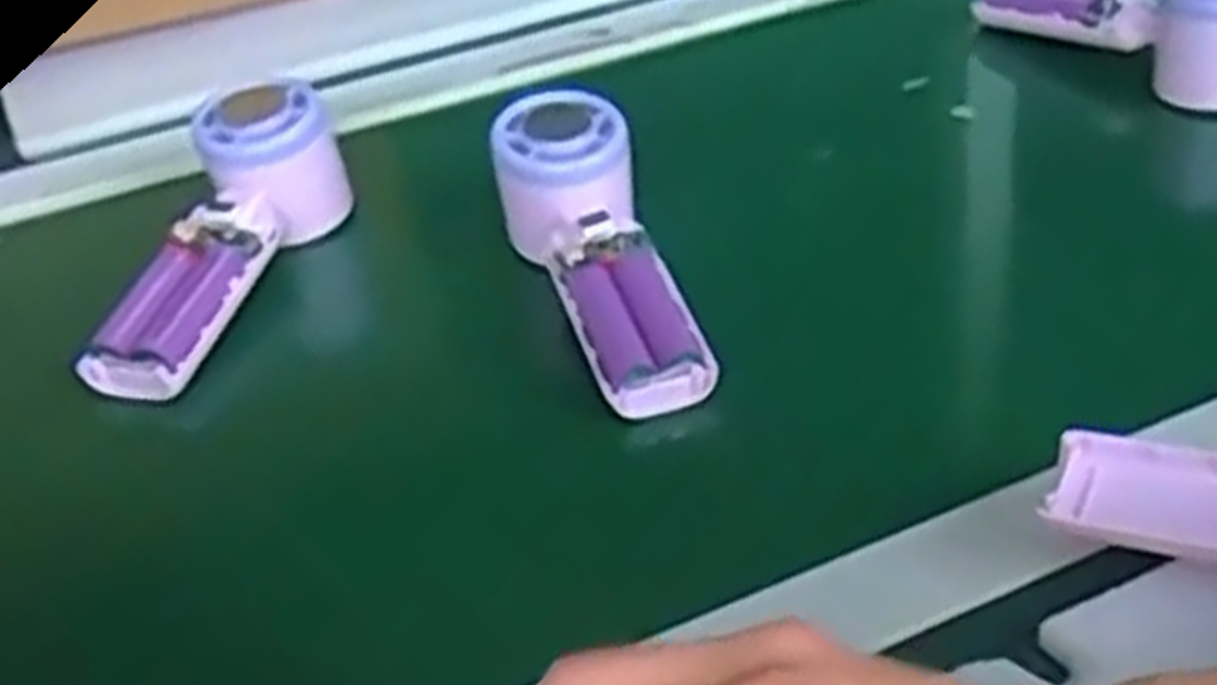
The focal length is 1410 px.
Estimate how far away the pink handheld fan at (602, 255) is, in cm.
57.5
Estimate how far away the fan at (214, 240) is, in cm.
59.5
